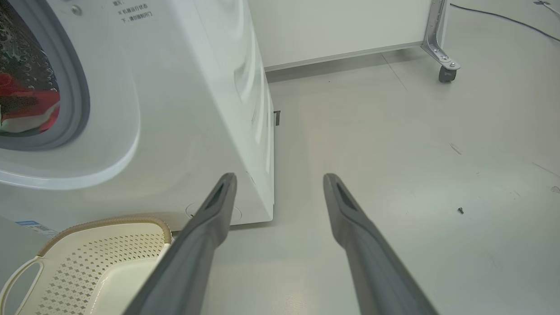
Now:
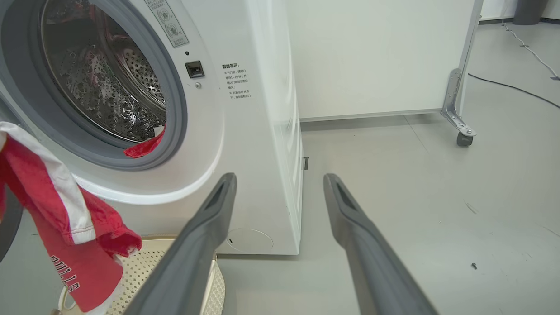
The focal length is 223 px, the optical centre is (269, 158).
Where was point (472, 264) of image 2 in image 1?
[459, 209]
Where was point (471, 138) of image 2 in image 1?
[454, 72]
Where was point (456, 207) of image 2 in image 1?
[439, 149]
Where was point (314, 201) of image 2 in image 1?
[288, 159]
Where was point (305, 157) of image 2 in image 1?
[276, 111]
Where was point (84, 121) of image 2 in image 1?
out of view
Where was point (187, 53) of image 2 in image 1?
out of view
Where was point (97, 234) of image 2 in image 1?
out of view
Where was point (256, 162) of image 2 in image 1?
[192, 120]
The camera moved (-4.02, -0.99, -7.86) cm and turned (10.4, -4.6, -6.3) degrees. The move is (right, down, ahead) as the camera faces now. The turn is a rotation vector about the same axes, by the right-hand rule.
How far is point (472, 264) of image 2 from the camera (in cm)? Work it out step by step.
In image 1: (459, 209)
Lens distortion: too large to triangulate
Depth by eye ~ 41.7 cm
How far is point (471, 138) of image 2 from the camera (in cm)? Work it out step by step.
In image 1: (454, 72)
Lens distortion: too large to triangulate
Depth by eye ~ 66.7 cm
